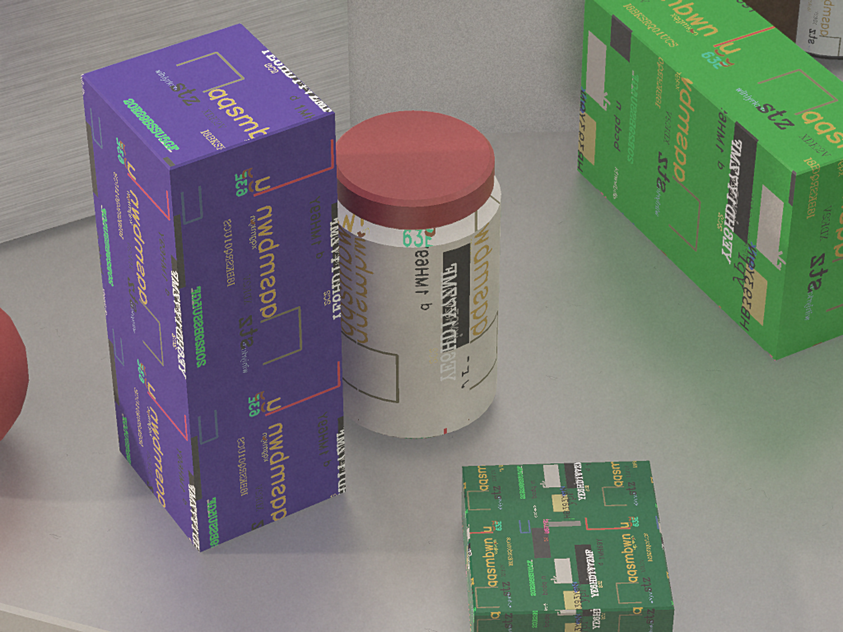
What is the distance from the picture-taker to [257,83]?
0.950 m

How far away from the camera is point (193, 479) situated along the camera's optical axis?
1003 millimetres

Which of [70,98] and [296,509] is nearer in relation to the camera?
[296,509]

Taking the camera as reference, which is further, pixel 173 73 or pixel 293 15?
pixel 293 15

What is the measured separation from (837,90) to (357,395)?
25.0 centimetres

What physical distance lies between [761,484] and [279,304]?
0.227 meters

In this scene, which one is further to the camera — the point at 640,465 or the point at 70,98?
the point at 70,98

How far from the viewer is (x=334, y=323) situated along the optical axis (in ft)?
3.273

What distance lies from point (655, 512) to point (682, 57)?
0.230 meters

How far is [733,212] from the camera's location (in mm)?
1114

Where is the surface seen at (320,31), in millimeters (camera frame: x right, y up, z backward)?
(-48, 135, -1205)

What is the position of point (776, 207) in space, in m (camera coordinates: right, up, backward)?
(0.151, 0.046, -1.080)

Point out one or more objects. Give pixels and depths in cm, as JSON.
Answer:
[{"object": "box", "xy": [565, 548], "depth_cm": 98.9}]

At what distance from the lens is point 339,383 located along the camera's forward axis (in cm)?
101.8

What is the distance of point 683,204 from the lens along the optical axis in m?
1.151

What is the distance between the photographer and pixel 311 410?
1.018 metres

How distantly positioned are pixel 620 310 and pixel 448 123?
0.506 ft

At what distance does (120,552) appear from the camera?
1029 millimetres
